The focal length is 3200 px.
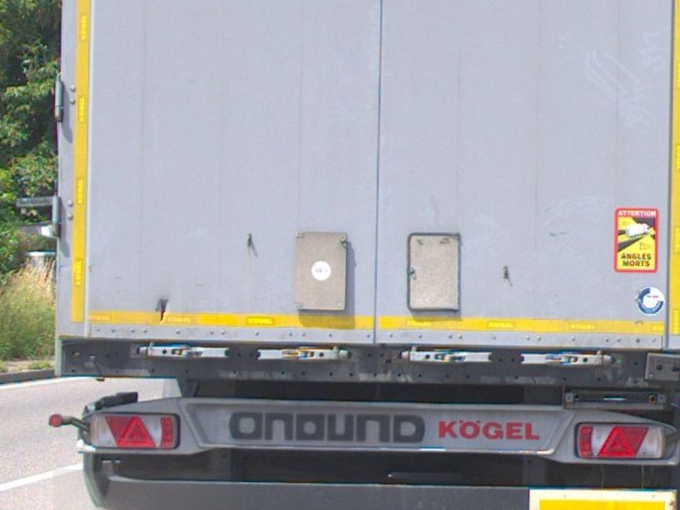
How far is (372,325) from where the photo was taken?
1244cm

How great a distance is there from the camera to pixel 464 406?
51.5ft

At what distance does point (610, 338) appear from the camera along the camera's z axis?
487 inches

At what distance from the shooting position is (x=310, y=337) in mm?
12442

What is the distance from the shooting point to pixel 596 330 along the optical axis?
12.3 m

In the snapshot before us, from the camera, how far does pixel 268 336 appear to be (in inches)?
491

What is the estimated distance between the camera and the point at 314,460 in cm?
1351
